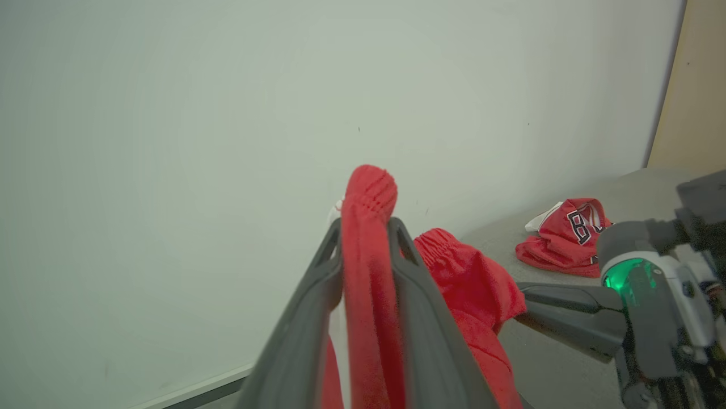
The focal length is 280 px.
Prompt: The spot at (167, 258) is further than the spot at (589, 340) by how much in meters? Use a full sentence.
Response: Taking the spot at (589, 340) as the reference, the spot at (167, 258) is farther away by 0.357 meters.

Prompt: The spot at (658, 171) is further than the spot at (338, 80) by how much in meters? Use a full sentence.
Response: Taking the spot at (338, 80) as the reference, the spot at (658, 171) is farther away by 0.356 meters.

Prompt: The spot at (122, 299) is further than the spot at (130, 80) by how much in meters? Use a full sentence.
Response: Taking the spot at (130, 80) as the reference, the spot at (122, 299) is farther away by 0.090 meters.

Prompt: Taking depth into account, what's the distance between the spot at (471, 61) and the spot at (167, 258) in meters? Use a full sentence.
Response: The spot at (471, 61) and the spot at (167, 258) sit about 0.819 meters from each other.

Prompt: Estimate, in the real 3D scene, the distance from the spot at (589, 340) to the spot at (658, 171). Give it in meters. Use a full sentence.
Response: Measured point to point, the spot at (589, 340) and the spot at (658, 171) are 1.189 meters apart.

